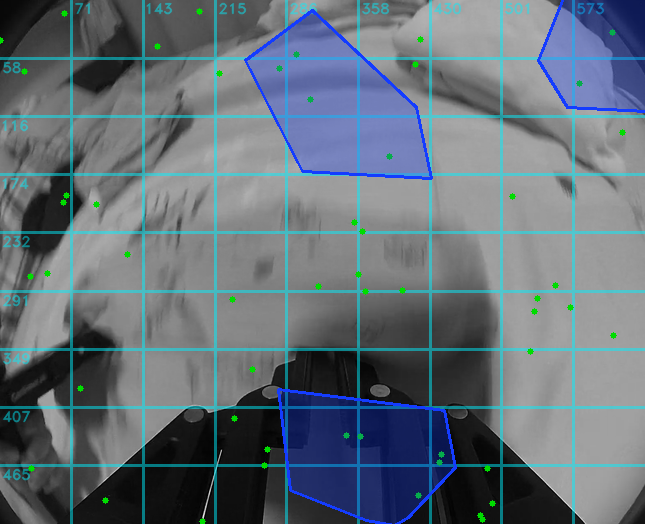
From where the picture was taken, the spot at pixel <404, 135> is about 0.19 m away.
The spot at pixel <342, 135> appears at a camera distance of 0.21 m.
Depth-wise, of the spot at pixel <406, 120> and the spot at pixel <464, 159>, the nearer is the spot at pixel <464, 159>.
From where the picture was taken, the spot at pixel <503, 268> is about 0.11 m away.
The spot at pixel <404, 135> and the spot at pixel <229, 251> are 0.17 m apart.
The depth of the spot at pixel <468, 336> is 0.10 m.
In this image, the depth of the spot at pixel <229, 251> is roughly 0.16 m.
